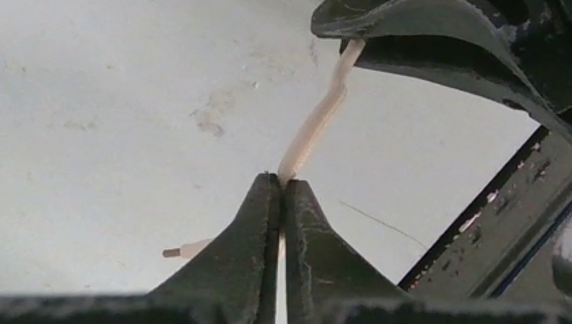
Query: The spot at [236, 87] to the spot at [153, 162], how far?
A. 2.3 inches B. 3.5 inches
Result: A
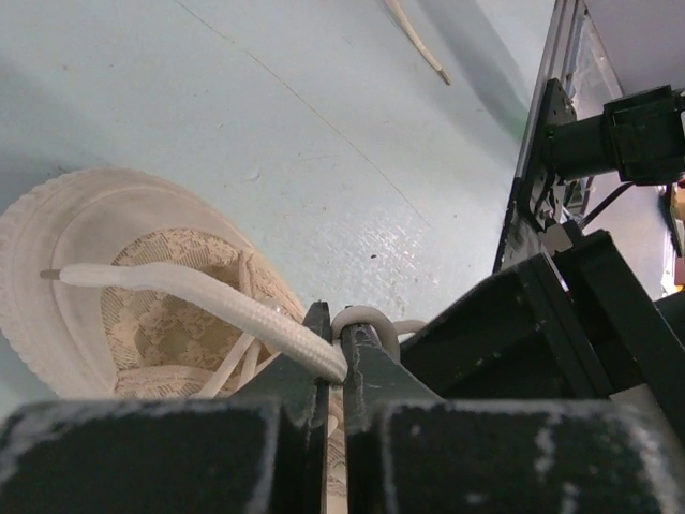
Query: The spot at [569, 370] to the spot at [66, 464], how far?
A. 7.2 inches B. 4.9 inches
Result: B
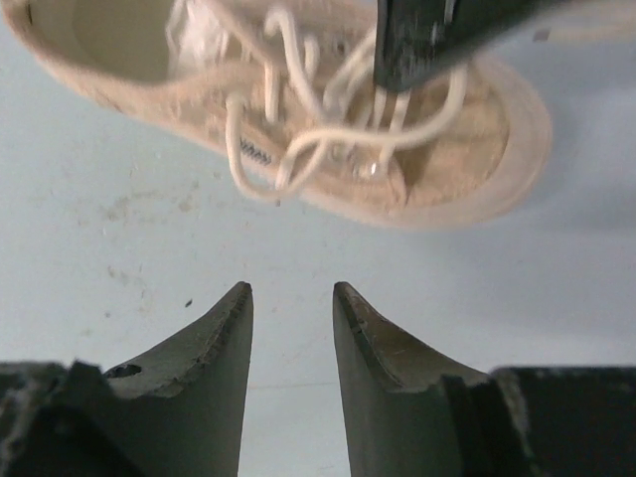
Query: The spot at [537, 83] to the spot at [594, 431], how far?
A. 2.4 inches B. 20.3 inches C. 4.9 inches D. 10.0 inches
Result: D
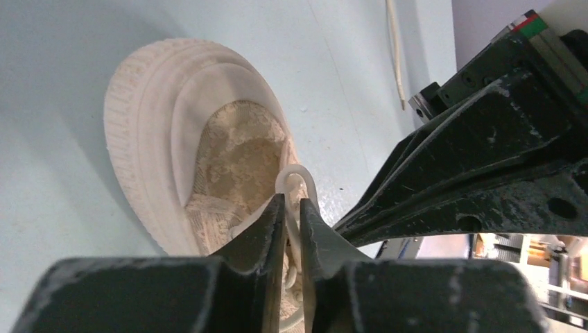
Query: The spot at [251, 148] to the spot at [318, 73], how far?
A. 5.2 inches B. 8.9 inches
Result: A
